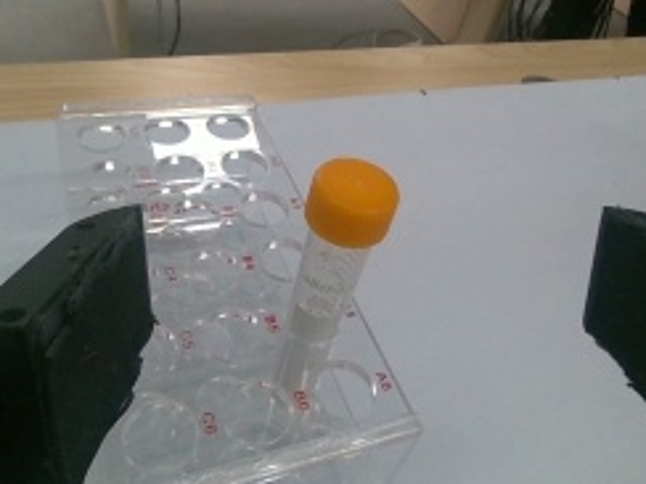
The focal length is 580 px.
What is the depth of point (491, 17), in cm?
178.0
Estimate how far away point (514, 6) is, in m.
1.77
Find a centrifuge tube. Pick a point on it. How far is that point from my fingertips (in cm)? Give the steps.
Where the fingertips would meet: pixel (360, 240), depth ≈ 11.2 cm
Centrifuge tube: pixel (353, 194), depth ≈ 13.1 cm
Forward = object depth − fingertip depth = 13.1 − 11.2 = 1.9 cm
Right of the fingertips ≈ 0.0 cm
Down from the fingertips ≈ -1.0 cm
Straight-line distance = √(forward² + right² + down²) = √(1.9² + 0.0² + (-1.0)²) = 2.1 cm
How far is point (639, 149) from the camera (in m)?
0.41
